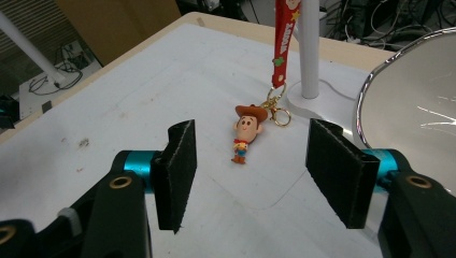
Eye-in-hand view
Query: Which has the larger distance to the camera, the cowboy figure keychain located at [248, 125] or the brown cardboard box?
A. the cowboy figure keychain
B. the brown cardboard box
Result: B.
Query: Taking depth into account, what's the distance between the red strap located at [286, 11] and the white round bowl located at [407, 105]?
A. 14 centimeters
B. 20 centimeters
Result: A.
